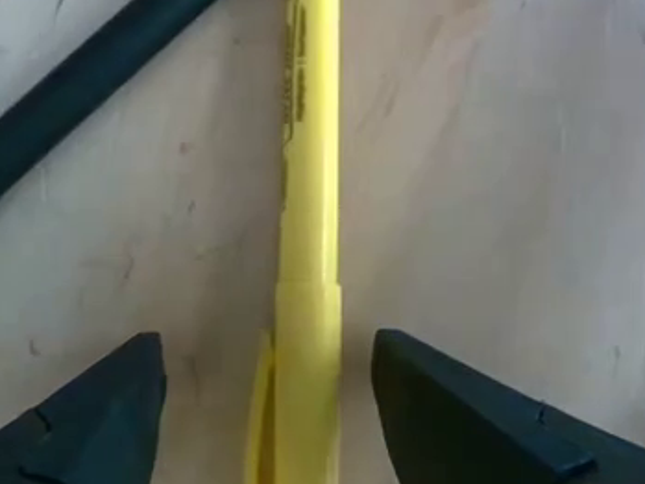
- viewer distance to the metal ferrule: not in view
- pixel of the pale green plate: not in frame
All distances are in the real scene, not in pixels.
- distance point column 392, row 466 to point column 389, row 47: 7.1 cm
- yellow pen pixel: column 304, row 246
